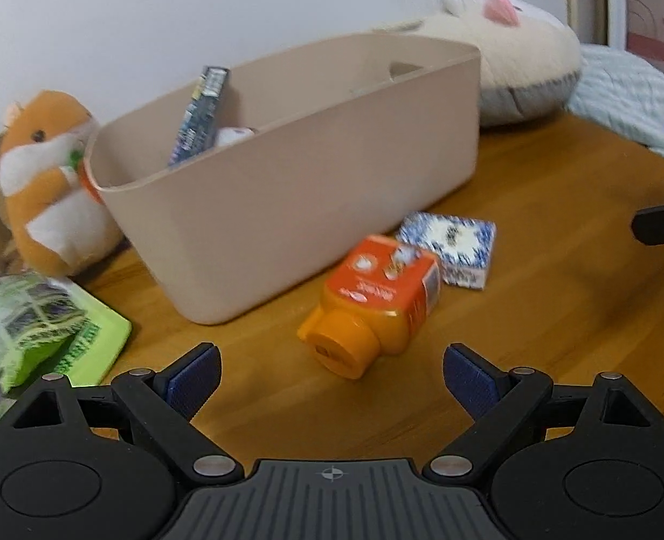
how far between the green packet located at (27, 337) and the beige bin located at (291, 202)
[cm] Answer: approx. 22.5 centimeters
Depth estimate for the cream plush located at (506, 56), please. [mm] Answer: approx. 323 millimeters
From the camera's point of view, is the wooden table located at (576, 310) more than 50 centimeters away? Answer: no
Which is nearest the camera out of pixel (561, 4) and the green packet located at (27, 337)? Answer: the green packet located at (27, 337)
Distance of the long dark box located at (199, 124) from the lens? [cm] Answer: approx. 29.9 centimeters
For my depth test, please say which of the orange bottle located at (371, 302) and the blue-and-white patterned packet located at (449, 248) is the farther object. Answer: the blue-and-white patterned packet
